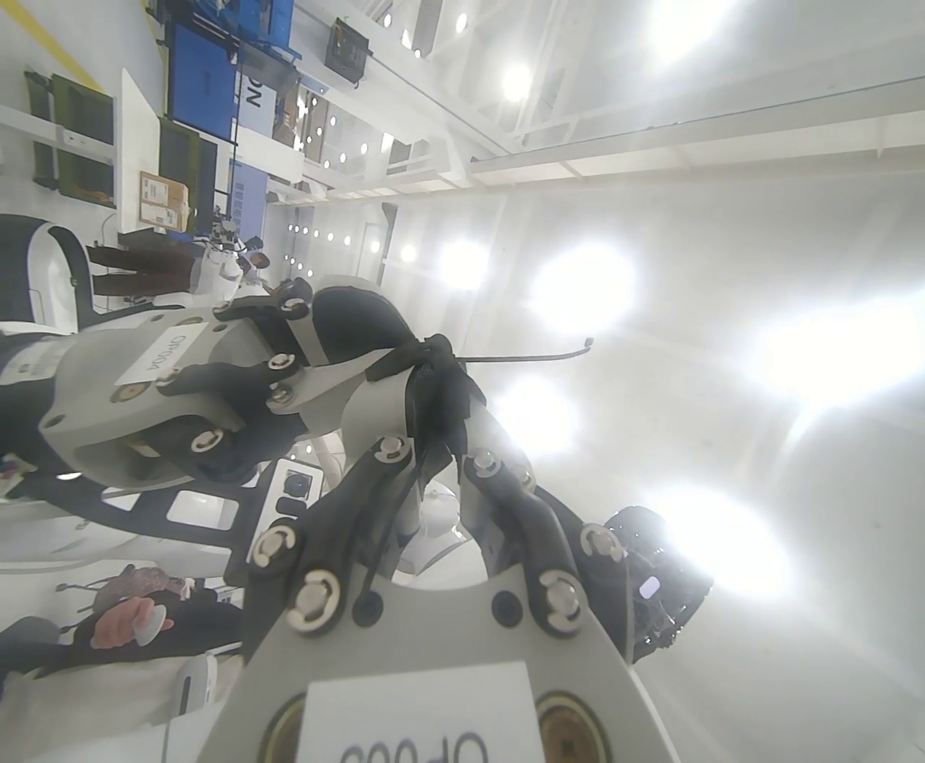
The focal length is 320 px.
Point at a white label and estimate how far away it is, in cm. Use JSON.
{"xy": [477, 714], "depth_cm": 5.1}
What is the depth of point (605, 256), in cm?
235.9
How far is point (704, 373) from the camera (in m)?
1.878
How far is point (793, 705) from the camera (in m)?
1.530
